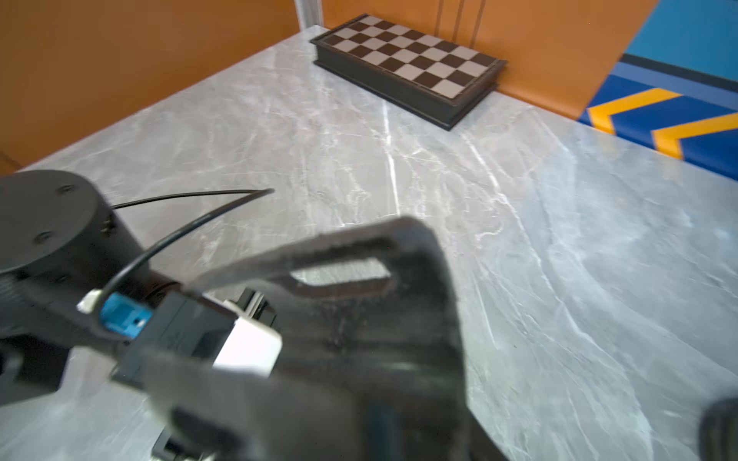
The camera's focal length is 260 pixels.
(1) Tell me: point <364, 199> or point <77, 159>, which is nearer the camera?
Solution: Point <364, 199>.
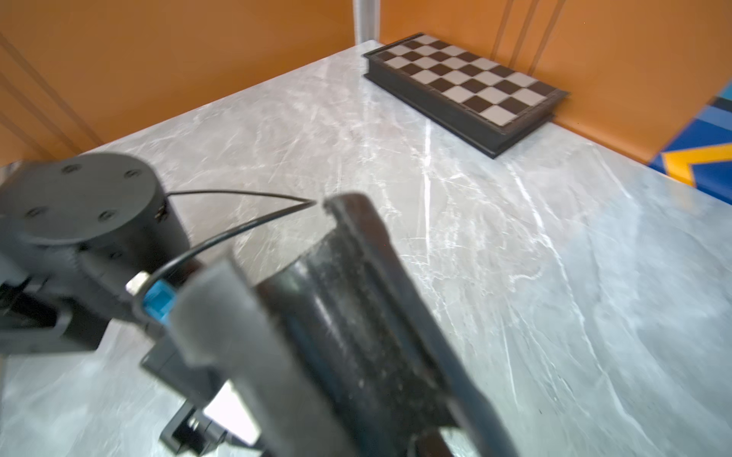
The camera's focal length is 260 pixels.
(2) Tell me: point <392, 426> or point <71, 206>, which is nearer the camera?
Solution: Point <392, 426>.
